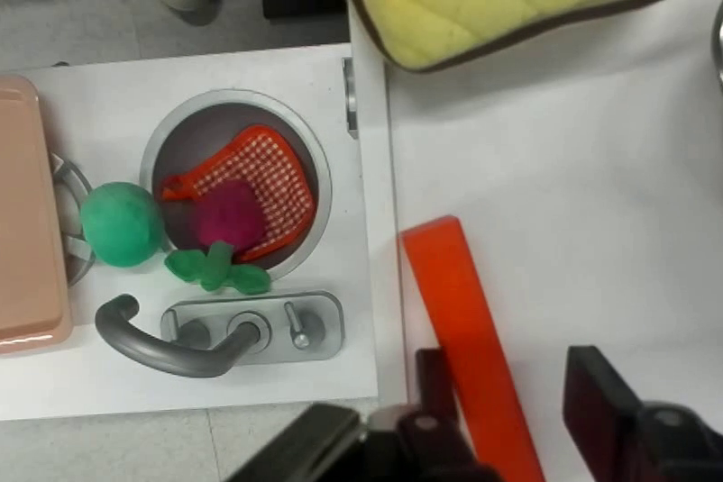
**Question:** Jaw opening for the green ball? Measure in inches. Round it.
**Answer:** Around 2 in

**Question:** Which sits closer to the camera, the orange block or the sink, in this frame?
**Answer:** The orange block

